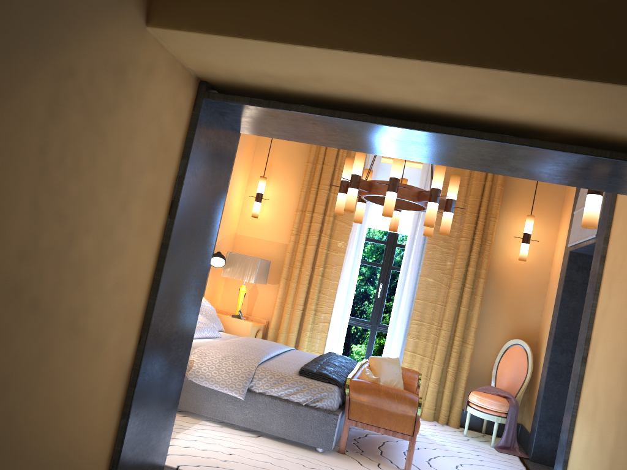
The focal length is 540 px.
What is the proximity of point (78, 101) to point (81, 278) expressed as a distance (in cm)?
68

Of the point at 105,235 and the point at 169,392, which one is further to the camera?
the point at 169,392

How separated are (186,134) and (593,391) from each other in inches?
140

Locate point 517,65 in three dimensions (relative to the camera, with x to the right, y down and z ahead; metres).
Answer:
(0.72, -0.64, 1.92)

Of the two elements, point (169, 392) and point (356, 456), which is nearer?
point (169, 392)

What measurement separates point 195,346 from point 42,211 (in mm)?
3106

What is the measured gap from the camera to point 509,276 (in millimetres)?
6430

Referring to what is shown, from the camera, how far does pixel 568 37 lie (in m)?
1.90

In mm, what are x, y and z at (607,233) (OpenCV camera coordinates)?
(2451, -108, 4522)

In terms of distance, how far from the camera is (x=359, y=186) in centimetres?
461

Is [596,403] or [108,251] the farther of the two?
[596,403]

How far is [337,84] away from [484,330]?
4.76m

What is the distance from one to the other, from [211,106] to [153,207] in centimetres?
66

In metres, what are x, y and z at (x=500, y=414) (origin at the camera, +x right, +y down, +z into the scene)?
(1.95, 1.75, 5.65)

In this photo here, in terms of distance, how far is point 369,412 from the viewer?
434cm

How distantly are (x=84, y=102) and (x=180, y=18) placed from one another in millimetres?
555

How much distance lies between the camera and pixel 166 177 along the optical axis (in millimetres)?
2633

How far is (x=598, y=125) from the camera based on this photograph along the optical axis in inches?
88.3

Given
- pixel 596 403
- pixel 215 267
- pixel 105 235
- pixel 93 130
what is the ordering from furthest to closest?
pixel 215 267 > pixel 596 403 > pixel 105 235 > pixel 93 130

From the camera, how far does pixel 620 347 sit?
380 centimetres

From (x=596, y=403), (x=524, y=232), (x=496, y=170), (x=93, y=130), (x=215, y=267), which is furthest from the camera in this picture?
(x=215, y=267)

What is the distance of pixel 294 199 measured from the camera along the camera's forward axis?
23.1ft

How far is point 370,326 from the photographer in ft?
22.7
